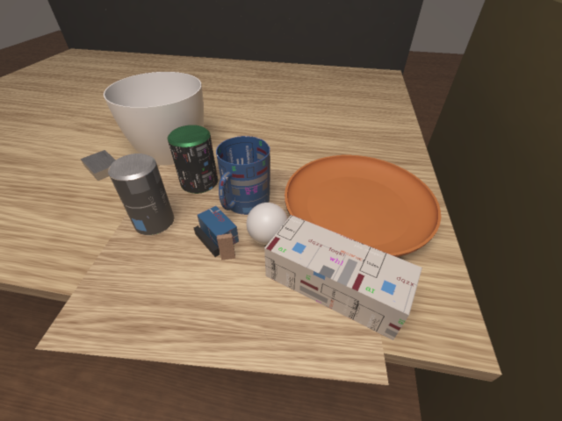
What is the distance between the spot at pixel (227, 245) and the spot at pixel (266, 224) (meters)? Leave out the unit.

0.06

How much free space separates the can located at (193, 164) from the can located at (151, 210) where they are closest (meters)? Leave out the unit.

0.06

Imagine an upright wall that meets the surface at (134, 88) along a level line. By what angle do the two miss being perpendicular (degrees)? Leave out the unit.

86

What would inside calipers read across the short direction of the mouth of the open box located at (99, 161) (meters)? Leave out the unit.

0.04

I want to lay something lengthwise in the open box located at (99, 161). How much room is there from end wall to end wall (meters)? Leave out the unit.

0.06

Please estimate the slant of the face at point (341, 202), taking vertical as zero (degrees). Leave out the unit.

90

